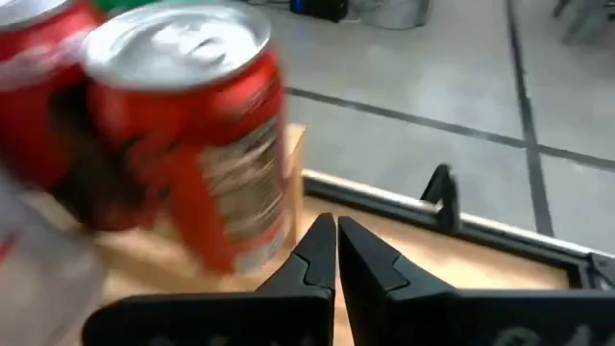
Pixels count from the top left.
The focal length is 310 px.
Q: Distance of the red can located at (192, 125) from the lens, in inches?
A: 3.5 in
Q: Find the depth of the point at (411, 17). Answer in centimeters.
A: 261.1 cm
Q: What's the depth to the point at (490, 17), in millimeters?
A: 2798 mm
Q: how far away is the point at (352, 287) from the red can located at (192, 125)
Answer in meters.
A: 0.064 m
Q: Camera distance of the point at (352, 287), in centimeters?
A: 8.3 cm
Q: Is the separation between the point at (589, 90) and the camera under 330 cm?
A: yes
